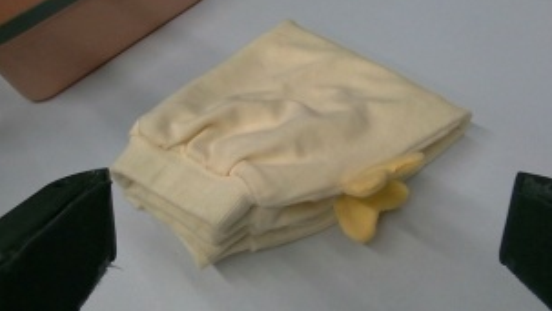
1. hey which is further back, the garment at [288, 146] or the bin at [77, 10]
The bin.
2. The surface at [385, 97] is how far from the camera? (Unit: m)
0.259 m.
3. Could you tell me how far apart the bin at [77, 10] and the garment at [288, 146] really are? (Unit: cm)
29.8 cm.
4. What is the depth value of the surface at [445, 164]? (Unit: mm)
255 mm.
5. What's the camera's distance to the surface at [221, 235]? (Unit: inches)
8.2 in.
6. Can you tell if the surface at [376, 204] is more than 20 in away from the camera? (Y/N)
N.
